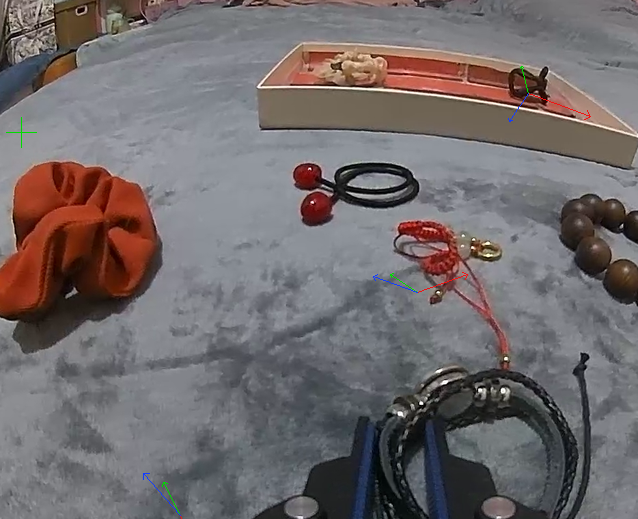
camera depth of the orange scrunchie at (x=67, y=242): 0.152 metres
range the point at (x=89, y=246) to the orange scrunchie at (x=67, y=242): 0.010 metres
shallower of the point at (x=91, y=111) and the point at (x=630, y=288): the point at (x=630, y=288)
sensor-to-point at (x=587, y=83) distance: 0.583 metres
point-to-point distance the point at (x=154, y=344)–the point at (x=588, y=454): 0.167 metres
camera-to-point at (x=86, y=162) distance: 0.312 metres
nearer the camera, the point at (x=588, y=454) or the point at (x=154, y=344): the point at (x=588, y=454)
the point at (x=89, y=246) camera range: 0.156 metres
